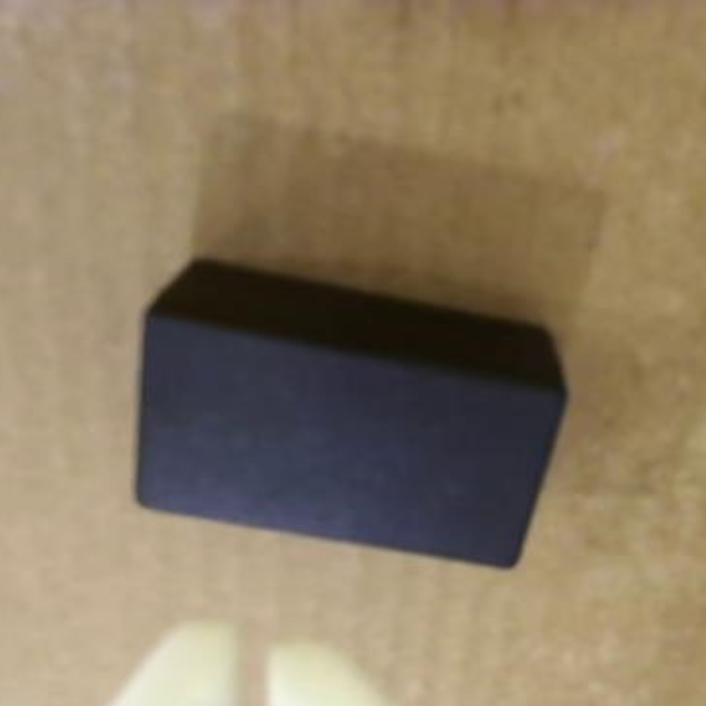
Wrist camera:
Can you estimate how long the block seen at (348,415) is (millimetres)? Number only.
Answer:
34
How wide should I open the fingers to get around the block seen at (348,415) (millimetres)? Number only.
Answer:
22
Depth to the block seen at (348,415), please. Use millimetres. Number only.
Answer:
134
